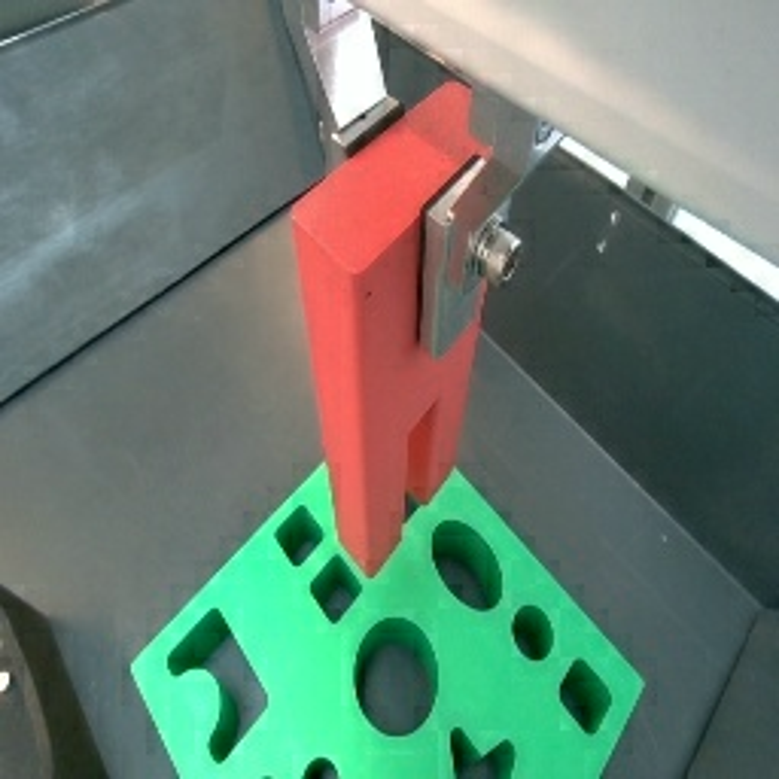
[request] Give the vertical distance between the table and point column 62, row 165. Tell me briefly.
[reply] Its height is 3.6 inches.
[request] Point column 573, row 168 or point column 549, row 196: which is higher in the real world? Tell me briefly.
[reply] It's point column 573, row 168.
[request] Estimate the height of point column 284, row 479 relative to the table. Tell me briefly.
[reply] Its height is 0.0 inches.
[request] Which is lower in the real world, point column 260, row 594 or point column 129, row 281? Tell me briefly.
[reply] Point column 129, row 281 is lower.
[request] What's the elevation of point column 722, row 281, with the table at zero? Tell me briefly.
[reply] It's 5.6 inches up.
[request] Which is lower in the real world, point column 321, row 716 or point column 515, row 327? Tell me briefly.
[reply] It's point column 515, row 327.
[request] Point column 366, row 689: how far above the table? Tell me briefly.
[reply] It's 0.0 inches up.
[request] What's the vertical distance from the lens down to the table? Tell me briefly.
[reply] The camera is at 14.6 inches.
